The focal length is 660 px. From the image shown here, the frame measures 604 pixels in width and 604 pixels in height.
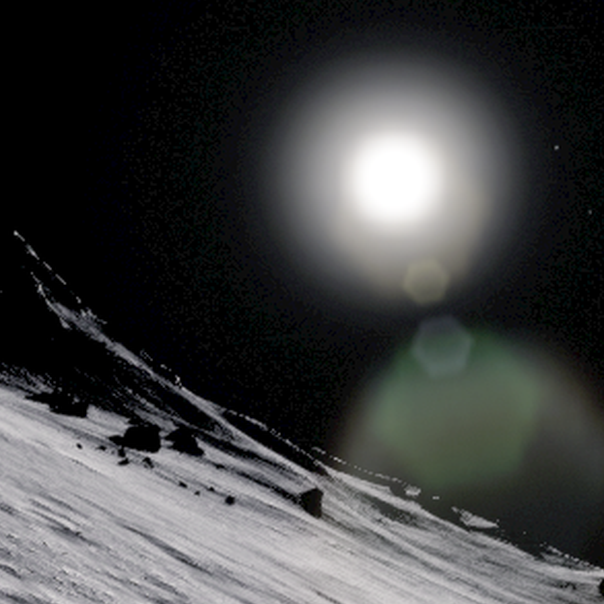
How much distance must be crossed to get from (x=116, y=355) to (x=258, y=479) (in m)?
27.9

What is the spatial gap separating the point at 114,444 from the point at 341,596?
59.2 ft

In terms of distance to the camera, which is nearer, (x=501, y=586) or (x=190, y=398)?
(x=501, y=586)

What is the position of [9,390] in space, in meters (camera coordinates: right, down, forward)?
(-15.51, 5.10, 40.48)

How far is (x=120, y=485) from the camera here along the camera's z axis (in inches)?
674

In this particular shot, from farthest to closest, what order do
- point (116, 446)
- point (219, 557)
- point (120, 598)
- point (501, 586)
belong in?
point (501, 586), point (116, 446), point (219, 557), point (120, 598)

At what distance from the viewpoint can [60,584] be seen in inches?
246

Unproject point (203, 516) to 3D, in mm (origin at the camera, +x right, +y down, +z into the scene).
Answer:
(-2441, 5858, 18569)

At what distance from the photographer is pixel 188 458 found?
4125 centimetres

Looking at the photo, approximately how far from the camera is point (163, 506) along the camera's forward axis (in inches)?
666

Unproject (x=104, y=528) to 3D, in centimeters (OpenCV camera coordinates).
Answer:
(-269, 330, 1018)

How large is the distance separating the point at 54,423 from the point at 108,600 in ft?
76.5

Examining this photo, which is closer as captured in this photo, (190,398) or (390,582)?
(390,582)

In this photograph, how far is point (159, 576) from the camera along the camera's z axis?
8.61m

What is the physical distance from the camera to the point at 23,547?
275 inches

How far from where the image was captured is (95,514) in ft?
36.6

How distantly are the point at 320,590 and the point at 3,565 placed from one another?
9831 mm

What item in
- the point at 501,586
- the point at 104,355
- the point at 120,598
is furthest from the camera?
the point at 104,355

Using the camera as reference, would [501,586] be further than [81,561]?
Yes

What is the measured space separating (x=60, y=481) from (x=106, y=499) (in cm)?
88

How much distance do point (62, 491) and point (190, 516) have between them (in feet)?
19.6

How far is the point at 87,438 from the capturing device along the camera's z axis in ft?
92.2

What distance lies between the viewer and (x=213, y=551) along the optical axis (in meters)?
13.0
